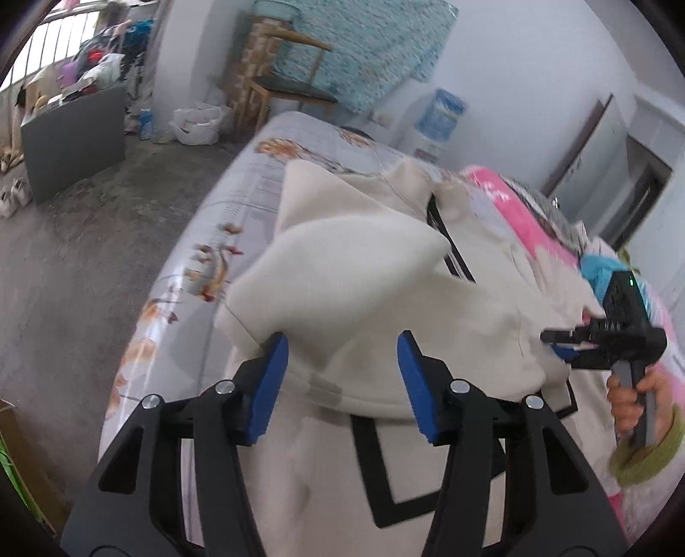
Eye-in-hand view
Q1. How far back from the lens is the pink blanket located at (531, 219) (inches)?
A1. 24.2

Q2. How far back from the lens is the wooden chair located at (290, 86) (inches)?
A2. 44.3

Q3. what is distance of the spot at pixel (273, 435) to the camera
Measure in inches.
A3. 4.8

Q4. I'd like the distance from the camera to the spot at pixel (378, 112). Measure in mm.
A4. 1735

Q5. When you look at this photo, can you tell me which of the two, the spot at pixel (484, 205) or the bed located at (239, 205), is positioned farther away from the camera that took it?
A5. spot at pixel (484, 205)

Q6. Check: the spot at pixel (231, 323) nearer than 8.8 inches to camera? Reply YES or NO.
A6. YES

